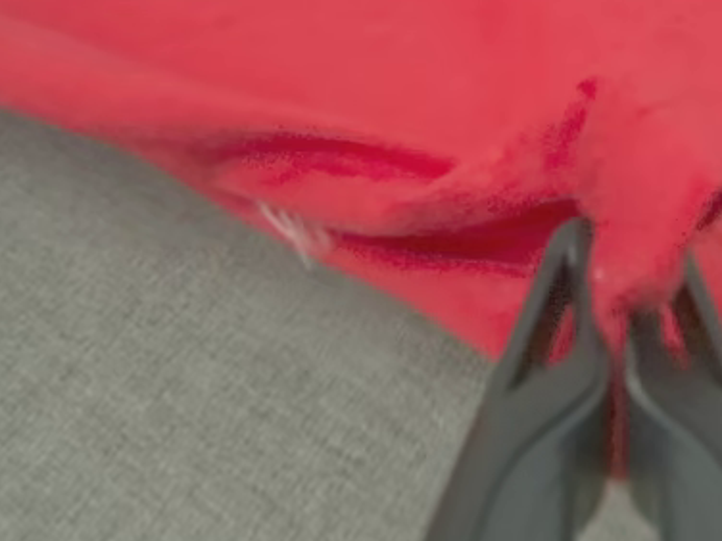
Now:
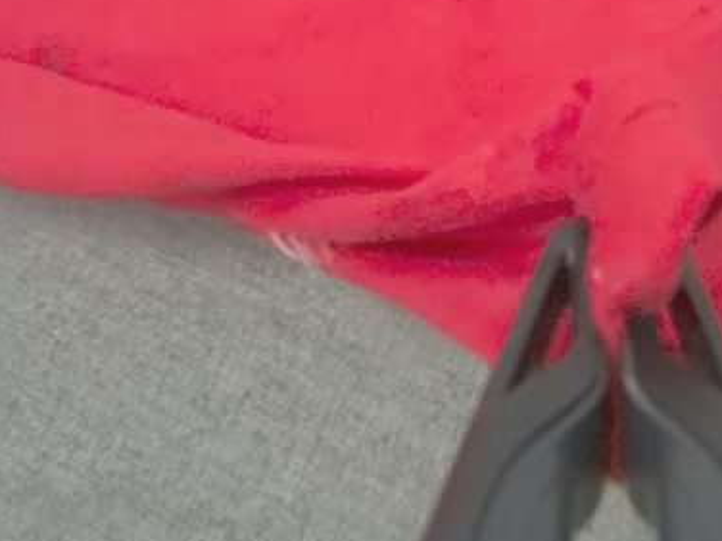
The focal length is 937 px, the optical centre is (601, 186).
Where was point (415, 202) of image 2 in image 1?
moved
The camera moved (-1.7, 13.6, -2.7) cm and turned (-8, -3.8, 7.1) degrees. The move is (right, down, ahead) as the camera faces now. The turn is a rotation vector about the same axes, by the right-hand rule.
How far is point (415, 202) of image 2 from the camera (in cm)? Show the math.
Match in image 1: it moved, so can't triangulate
Depth by eye ≈ 15.3 cm
